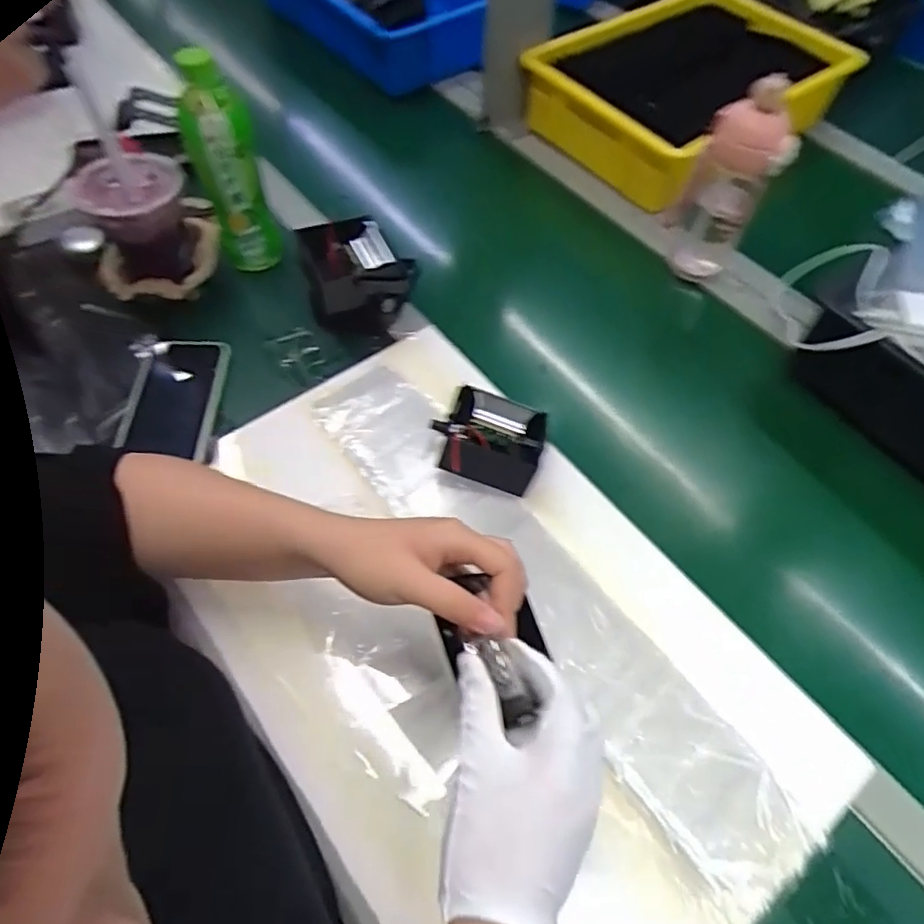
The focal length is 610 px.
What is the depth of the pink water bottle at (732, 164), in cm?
66.0
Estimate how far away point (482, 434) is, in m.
0.53
